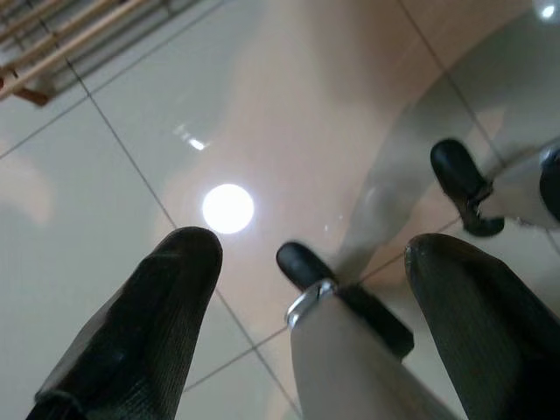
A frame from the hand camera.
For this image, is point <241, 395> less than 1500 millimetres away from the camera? Yes.
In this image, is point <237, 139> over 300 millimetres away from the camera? Yes.
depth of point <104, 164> ~671 millimetres.
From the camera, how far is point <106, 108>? ~662 millimetres.
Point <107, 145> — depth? ~668 millimetres.
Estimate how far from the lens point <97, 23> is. ~630 millimetres.
